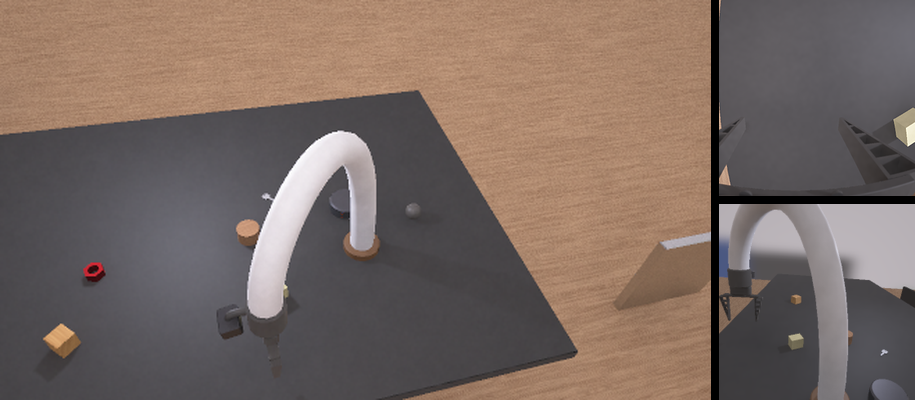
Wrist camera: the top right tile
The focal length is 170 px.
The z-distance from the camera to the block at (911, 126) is 21 cm.
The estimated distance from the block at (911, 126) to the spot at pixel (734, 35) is 27 cm.
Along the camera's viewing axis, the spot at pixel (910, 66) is 23 cm out.
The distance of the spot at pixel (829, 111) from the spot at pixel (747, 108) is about 11 cm.
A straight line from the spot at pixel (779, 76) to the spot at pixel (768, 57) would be 3 cm long.
